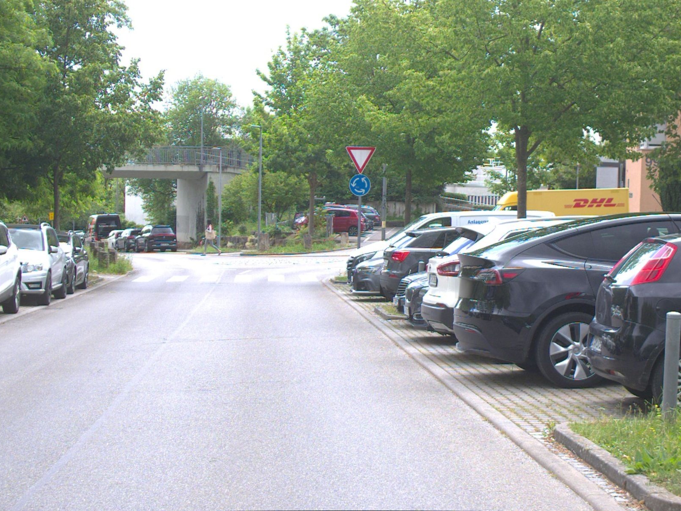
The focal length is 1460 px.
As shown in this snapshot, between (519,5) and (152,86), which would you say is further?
(152,86)

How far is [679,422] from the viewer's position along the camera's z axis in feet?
32.2

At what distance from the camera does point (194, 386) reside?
47.3 feet

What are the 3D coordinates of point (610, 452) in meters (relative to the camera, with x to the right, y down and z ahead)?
(1.71, 1.24, 9.24)

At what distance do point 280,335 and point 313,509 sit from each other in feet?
41.9

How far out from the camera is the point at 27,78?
36.3m

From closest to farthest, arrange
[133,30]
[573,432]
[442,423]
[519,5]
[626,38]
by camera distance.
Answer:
1. [573,432]
2. [442,423]
3. [519,5]
4. [626,38]
5. [133,30]

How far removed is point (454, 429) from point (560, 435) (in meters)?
1.15

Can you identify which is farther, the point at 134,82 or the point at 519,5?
the point at 134,82

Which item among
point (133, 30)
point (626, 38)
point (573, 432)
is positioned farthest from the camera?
point (133, 30)

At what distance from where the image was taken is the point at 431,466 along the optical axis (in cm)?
947

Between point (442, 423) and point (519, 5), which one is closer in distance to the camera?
point (442, 423)

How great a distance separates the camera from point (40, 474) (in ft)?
30.5

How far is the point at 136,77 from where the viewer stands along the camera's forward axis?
40.5 m

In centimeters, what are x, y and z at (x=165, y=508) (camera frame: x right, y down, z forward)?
(-98, 141, 817)

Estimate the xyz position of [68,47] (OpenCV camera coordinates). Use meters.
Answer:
(-7.41, -5.62, 39.75)

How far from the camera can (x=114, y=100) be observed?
39531mm

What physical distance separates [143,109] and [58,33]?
2950 mm

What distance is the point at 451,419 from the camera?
38.8 feet

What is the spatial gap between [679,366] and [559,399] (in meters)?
3.04

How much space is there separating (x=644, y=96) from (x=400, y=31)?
14.2ft

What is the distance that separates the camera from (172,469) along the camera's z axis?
31.3 feet

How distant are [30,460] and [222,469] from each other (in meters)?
1.43
